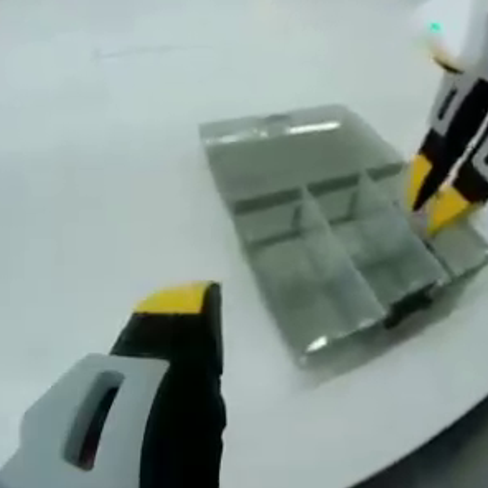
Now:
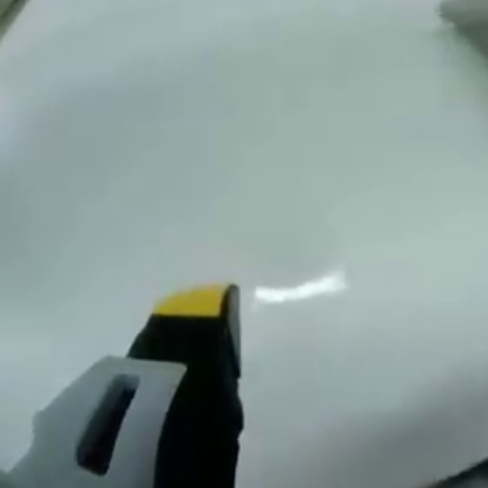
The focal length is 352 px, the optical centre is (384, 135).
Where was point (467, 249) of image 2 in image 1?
hidden
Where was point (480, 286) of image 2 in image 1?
hidden
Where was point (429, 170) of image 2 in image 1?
[150, 289]
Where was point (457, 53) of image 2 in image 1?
[213, 176]
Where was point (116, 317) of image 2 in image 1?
out of view
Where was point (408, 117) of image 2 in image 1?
[146, 240]
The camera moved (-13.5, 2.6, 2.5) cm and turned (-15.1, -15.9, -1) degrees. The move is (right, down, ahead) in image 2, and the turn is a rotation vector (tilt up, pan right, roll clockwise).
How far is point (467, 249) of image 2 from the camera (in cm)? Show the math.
In image 1: hidden, so can't triangulate
Depth by eye ≈ 19.3 cm
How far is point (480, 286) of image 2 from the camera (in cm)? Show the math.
In image 1: hidden, so can't triangulate
Depth by eye ≈ 18.0 cm
